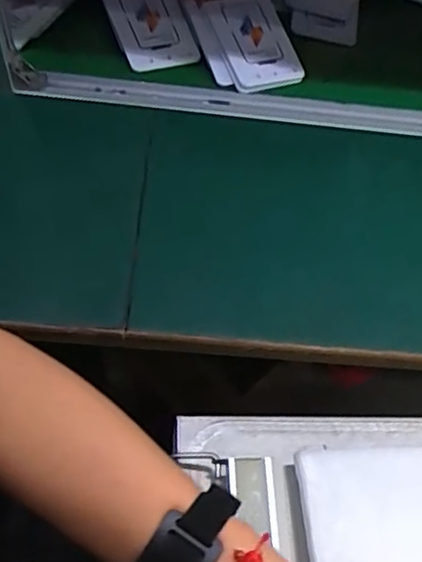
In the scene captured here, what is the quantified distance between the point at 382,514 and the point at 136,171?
1.407 ft

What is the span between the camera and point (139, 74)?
0.685 metres

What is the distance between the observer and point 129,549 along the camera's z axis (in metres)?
0.307

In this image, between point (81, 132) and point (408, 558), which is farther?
point (81, 132)

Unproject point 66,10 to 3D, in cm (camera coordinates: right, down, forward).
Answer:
(-17.3, -32.2, 70.5)

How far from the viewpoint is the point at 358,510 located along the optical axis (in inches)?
16.94

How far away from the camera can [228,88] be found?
68.2 cm

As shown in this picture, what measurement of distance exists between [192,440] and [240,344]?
0.302 feet

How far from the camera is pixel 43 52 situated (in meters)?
0.690

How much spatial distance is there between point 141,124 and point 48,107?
0.344 ft

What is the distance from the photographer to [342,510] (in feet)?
1.410

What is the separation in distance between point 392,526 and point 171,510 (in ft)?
0.672

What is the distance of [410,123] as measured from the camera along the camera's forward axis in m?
0.685

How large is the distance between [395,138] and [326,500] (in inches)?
16.40

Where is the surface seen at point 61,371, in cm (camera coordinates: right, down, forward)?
(-8.9, 5.4, 34.2)

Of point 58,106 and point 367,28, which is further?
point 367,28

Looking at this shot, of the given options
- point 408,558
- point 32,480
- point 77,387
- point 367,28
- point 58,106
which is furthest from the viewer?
point 367,28

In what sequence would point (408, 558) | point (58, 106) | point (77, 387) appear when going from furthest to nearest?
point (58, 106) → point (408, 558) → point (77, 387)

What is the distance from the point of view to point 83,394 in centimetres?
33.6

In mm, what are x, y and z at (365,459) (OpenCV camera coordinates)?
(121, 140, 446)

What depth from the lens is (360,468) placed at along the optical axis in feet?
1.455

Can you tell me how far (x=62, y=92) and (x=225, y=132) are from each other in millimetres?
185

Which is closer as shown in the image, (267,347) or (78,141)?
(267,347)
